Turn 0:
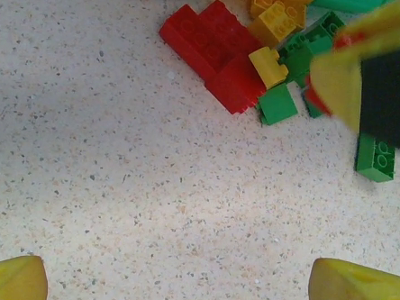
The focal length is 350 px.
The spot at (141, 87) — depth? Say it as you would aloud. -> thirty centimetres
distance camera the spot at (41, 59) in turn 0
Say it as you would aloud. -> twenty-six centimetres
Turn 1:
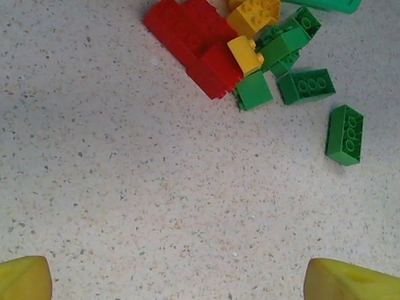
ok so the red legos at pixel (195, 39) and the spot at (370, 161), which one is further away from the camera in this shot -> the spot at (370, 161)
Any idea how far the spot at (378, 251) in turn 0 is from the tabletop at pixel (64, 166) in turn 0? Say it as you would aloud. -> thirty-two centimetres
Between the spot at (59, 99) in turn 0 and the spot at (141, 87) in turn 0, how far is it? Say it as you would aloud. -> seven centimetres
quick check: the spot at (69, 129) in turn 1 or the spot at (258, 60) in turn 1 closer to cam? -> the spot at (69, 129) in turn 1
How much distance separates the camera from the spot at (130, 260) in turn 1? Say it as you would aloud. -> twenty-seven centimetres
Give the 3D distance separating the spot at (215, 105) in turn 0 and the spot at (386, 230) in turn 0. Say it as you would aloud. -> twenty-three centimetres
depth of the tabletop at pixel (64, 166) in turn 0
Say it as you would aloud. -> twenty-five centimetres
